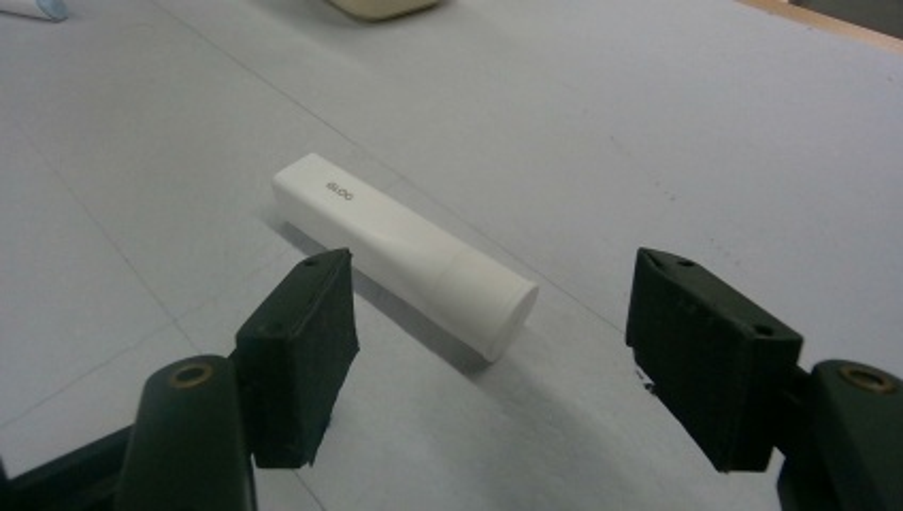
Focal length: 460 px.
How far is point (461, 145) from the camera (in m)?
0.20
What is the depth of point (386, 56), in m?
0.24
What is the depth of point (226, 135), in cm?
19.1
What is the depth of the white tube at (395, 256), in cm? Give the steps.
Physical size ≈ 2.4 cm
Edges: (378, 282), (423, 218)
Size in the image = √((423 - 378)² + (282 - 218)²) = 78 px
Distance from the camera = focal length · physical size / size in the image = 460 · 2.4 / 78 = 14.2 cm
